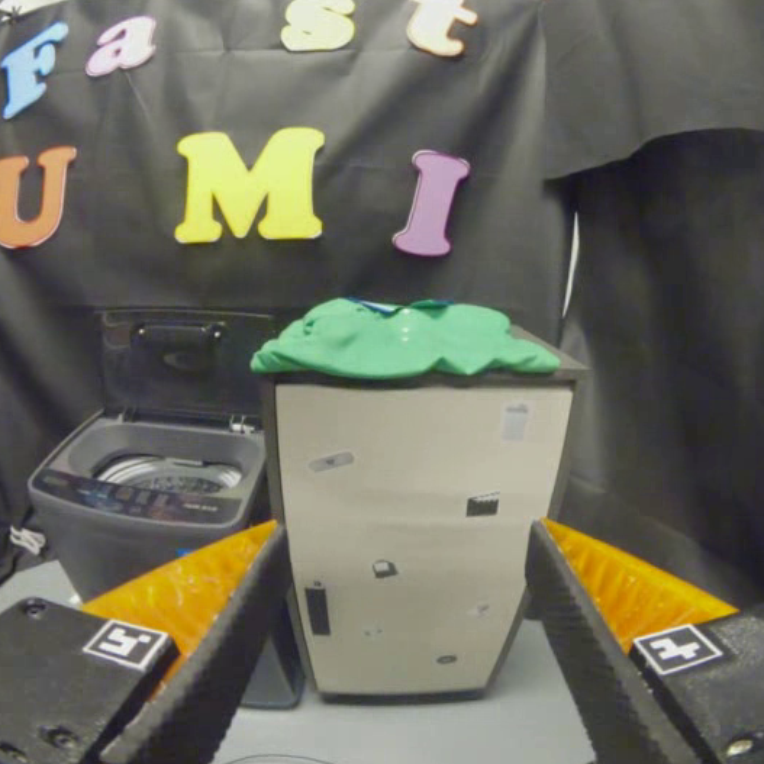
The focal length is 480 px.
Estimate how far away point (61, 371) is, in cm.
105.4
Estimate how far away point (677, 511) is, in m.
0.785
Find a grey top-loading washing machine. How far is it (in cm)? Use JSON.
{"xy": [150, 502], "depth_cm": 56.7}
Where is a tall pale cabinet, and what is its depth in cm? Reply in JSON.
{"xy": [415, 532], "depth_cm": 61.4}
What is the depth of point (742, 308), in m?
0.597
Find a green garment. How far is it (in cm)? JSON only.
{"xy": [405, 339], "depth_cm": 59.1}
